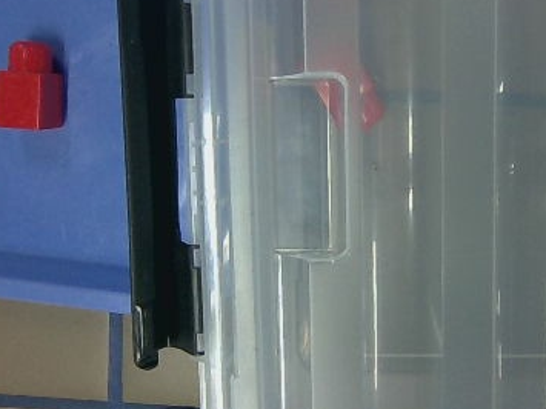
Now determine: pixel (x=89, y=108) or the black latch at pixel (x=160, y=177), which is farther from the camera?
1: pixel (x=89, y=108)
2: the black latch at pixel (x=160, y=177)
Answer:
1
